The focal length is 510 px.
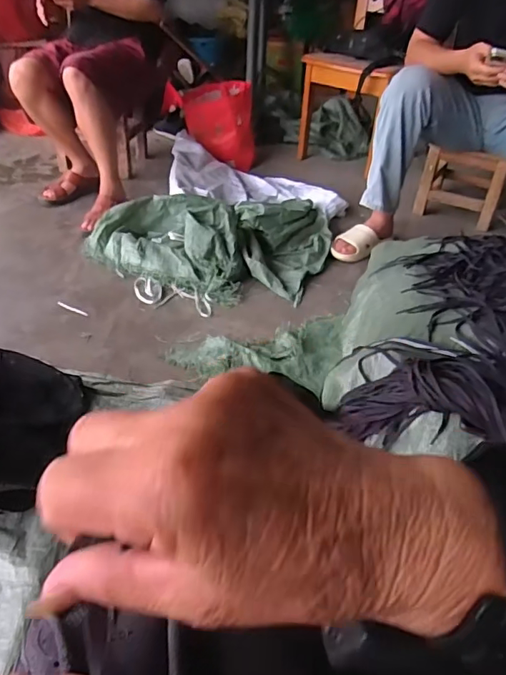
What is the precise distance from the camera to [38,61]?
1743 millimetres

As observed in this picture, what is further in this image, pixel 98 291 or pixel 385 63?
pixel 385 63

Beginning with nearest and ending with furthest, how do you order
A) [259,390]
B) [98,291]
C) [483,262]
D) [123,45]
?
[259,390]
[483,262]
[98,291]
[123,45]

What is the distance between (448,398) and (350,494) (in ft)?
2.128

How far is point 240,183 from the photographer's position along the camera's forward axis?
6.964ft

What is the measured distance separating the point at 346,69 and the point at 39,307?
167.1cm

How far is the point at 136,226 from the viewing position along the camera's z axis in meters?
1.792

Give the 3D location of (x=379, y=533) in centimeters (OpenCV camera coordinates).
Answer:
(3.6, 5.7, 14.7)

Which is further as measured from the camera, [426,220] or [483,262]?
[426,220]

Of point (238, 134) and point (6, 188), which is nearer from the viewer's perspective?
point (6, 188)

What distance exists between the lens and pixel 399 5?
2.189m

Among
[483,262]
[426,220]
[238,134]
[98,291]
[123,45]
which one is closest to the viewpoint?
[483,262]

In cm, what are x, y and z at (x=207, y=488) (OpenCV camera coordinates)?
(-1.2, 4.0, 13.5)

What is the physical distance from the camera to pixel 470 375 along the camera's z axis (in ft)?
2.501

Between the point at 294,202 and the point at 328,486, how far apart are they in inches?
73.84

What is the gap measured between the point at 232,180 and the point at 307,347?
1.040m

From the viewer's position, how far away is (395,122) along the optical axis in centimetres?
151.6

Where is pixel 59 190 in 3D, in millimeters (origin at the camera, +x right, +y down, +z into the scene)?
(-756, -574, 1988)

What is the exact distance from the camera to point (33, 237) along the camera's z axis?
176.7cm

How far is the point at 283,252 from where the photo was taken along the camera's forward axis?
5.647ft

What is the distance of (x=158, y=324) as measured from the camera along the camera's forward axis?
139.5 centimetres

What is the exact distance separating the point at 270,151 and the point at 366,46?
0.646 m

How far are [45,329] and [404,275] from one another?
0.926 meters
